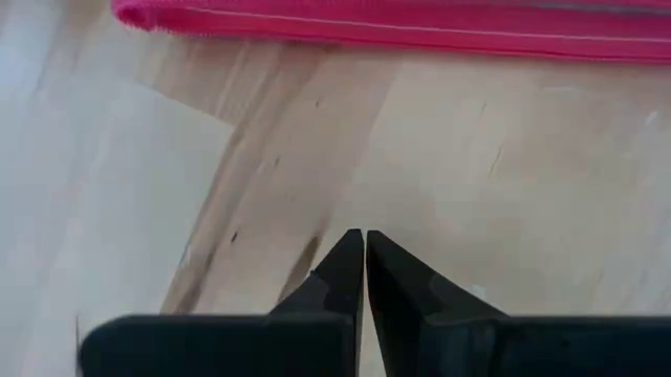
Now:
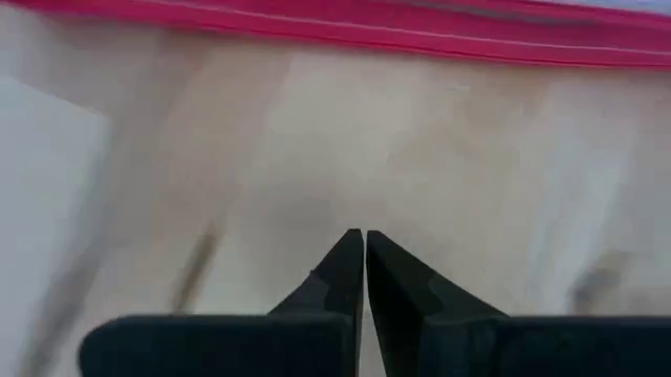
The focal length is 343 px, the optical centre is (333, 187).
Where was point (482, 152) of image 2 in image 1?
[597, 161]
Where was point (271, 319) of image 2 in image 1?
on the gripper
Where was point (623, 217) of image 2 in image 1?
out of view
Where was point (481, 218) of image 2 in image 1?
[593, 231]
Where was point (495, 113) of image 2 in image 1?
[613, 119]
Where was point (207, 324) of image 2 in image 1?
on the gripper
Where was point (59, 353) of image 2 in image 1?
hidden
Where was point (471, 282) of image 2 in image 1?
[579, 298]
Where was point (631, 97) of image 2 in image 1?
out of view
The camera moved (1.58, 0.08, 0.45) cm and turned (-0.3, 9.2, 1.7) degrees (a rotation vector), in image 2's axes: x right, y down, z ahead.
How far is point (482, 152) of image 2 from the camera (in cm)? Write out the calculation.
In image 1: (597, 161)
Lens distortion: small
Without the rotation = (597, 161) rotated by (0.3, -9.2, -1.7) degrees = (518, 156)
Disparity in x = 518 - 482 = 36 px
Pixels from centre = 518 - 333 = 185 px
Depth = (focal length * move right - pixels from centre * move ahead) / disparity = (343 * 1.58 - 185 * 0.45) / 36 = (541.94 - 83.25) / 36 = 458.69 / 36 = 12.7 cm
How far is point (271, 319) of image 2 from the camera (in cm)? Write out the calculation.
In image 1: it moves with the camera, so can't triangulate
Depth ≈ 3.5 cm
